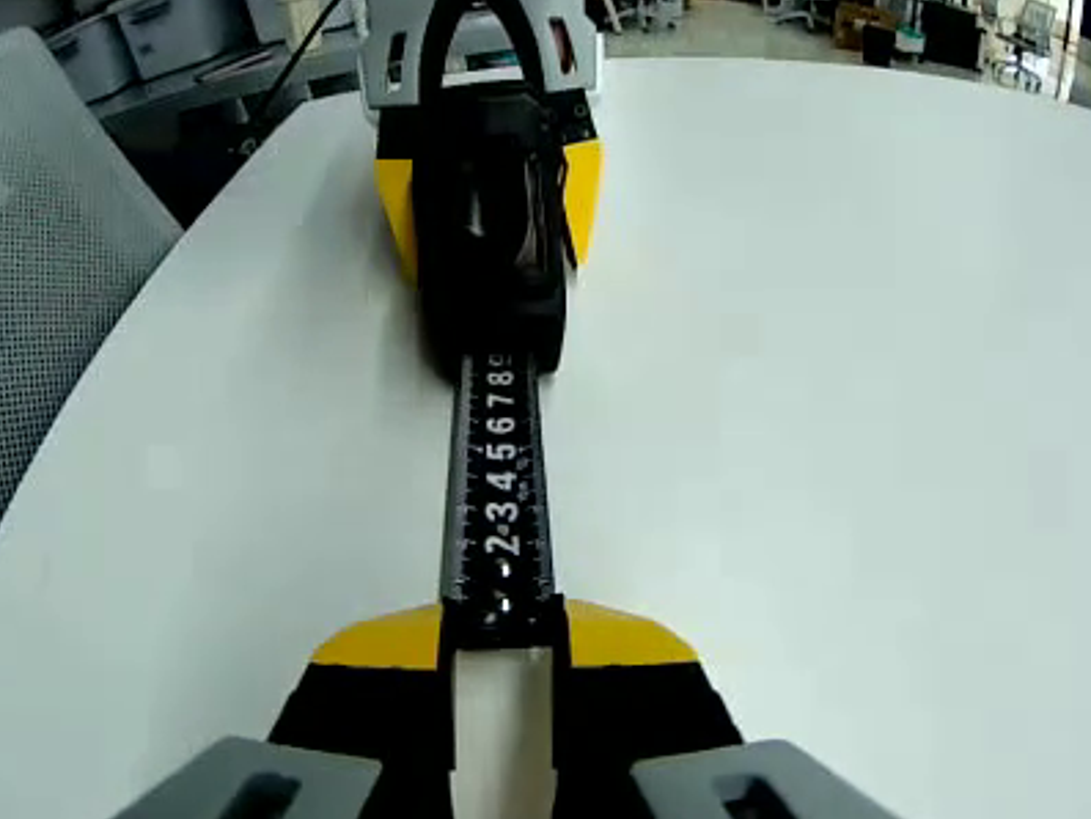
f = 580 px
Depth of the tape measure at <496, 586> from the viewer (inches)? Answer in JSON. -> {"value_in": 4.9}
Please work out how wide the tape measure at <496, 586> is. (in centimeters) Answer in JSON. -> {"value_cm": 2.5}
